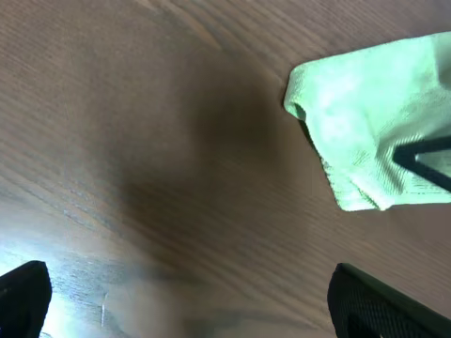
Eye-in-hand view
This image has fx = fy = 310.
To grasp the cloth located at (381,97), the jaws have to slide right.
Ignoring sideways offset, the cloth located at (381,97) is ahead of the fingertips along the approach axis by 9 inches.
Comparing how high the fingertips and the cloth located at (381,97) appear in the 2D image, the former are lower.
